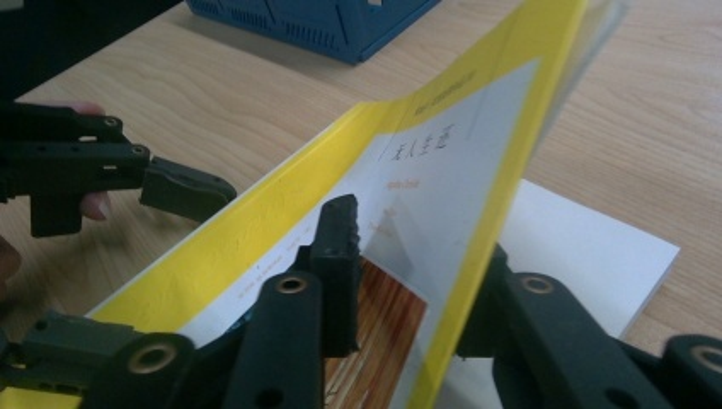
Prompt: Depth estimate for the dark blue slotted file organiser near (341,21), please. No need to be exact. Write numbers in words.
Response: twenty-two centimetres

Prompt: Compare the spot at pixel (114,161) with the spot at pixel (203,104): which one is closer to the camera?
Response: the spot at pixel (114,161)

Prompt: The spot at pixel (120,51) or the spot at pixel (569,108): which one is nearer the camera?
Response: the spot at pixel (569,108)

